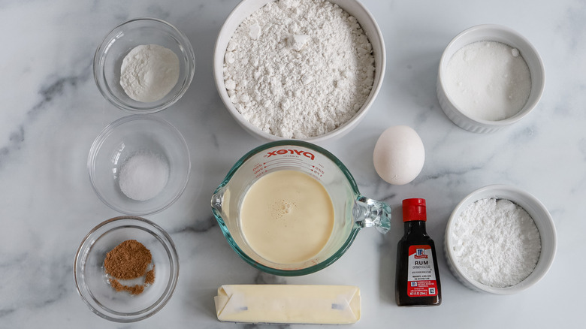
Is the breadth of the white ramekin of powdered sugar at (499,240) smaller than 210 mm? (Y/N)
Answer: Y
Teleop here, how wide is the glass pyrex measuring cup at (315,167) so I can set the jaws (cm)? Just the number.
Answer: 11.0
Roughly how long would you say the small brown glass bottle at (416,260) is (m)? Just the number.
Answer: 0.091
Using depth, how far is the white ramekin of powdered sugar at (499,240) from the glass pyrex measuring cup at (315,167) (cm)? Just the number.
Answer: 16.9
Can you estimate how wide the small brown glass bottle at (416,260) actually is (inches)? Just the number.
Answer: 1.3
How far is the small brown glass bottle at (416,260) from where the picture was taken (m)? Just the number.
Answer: 0.601
